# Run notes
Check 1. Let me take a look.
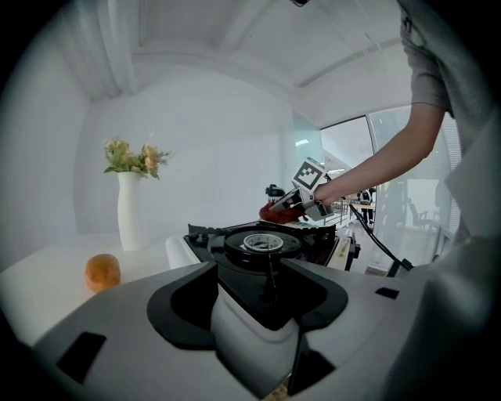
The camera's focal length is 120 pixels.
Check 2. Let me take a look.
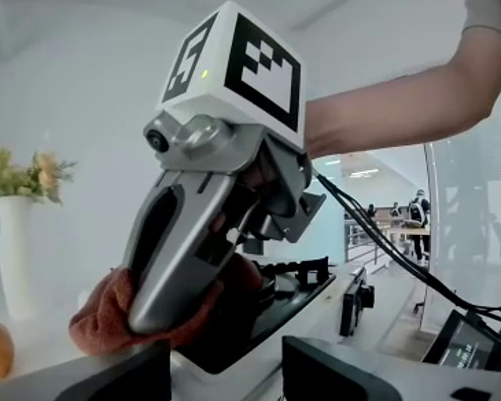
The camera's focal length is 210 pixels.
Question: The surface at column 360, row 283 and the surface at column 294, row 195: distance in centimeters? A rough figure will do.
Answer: 19

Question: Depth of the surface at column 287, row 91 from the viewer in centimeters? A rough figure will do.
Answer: 13

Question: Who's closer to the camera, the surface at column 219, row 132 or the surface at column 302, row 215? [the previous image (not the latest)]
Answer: surface at column 302, row 215

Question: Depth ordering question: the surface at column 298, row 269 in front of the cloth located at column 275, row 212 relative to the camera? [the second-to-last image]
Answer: Yes.

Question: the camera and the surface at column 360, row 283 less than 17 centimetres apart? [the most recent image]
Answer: No.

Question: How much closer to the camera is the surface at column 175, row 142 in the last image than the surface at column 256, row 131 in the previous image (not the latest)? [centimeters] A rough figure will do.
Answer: 112

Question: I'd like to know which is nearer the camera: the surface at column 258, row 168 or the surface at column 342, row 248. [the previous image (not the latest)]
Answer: surface at column 342, row 248

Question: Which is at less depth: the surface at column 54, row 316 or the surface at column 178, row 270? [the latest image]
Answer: surface at column 178, row 270

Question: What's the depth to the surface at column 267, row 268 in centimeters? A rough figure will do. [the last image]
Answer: 25

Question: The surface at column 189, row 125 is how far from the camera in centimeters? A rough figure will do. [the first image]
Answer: 91

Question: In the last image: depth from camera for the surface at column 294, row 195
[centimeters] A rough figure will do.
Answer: 13

